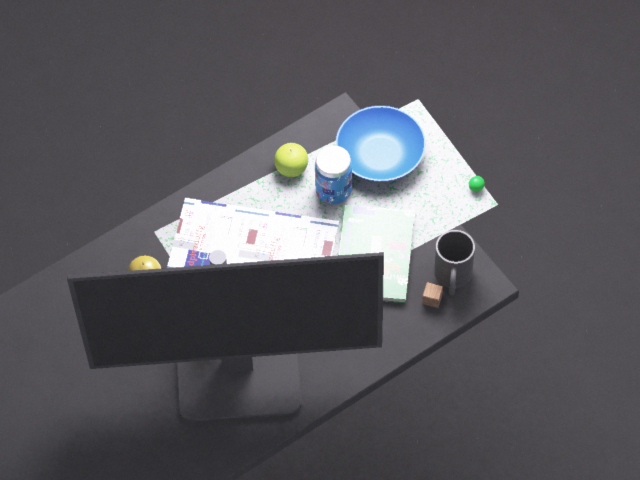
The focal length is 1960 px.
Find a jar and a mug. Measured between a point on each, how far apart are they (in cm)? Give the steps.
Jar: at (333, 175), depth: about 362.9 cm
Mug: at (454, 259), depth: about 364.6 cm
Gap in the image plane: about 27.4 cm
Depth gap = 364.6 - 362.9 = 1.7 cm
Straight-line distance = sqrt(gap in the image plane^2 + depth gap^2) = sqrt(27.4^2 + 1.7^2) = 27.5 cm
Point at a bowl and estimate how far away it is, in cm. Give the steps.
Location: (382, 142)
Opposite edges: (351, 161), (416, 121)
Apparent span = sqrt((416 - 351)^2 + (161 - 121)^2) = 76 px
True span: about 14.9 cm
Depth = focal length * true span / apparent span = 1960 * 14.9 / 76 = 384.3 cm
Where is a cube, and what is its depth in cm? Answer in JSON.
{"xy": [432, 295], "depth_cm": 357.7}
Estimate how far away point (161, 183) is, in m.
4.71
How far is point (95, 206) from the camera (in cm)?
468.0
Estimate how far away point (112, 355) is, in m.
3.42
